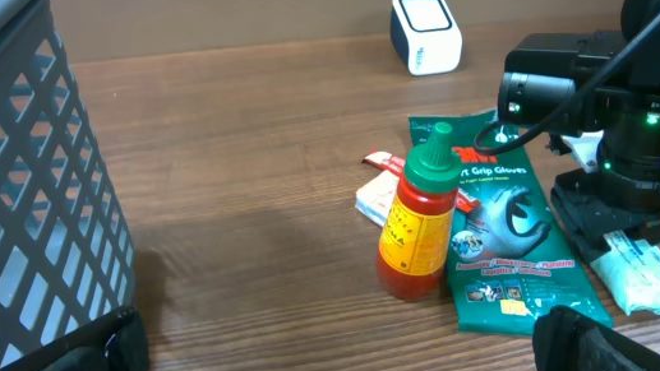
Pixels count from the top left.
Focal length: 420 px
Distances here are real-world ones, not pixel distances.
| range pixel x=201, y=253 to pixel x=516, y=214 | 33 centimeters. |
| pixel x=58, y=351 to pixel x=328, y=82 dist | 60 centimeters. |
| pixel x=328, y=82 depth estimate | 64 centimeters. |
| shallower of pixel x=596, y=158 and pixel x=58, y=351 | Pixel x=58, y=351. |
